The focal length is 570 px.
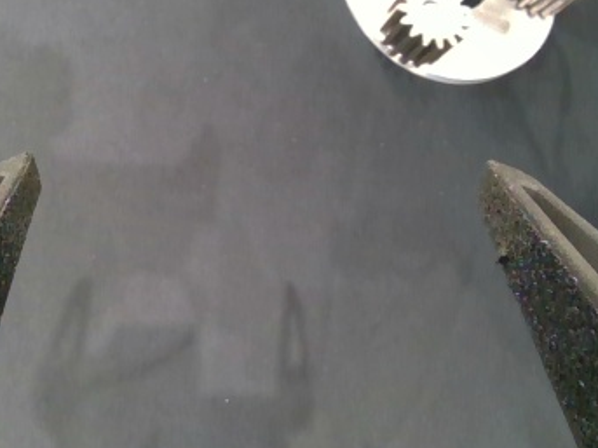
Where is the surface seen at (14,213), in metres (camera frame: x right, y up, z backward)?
(-0.055, 0.002, -0.102)

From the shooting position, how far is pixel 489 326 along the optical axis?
0.301m

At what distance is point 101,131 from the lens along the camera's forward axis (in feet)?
0.837

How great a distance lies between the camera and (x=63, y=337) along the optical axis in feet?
0.778

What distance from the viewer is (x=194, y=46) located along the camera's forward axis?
0.905 ft

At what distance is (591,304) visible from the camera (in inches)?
3.68

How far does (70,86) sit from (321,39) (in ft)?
0.433

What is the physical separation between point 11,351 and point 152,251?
74mm

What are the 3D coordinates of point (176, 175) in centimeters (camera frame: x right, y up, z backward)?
(-5.8, 2.3, -26.3)

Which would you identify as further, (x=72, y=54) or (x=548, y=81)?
(x=548, y=81)

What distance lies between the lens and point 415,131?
0.307 m

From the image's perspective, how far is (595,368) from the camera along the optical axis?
0.307ft

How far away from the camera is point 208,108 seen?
0.273 m

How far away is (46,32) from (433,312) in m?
0.233

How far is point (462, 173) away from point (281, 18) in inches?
4.92

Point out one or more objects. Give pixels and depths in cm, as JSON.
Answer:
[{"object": "plate", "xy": [482, 58], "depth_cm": 30.4}]

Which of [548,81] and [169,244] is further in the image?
[548,81]

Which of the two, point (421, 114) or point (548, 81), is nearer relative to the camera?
point (421, 114)
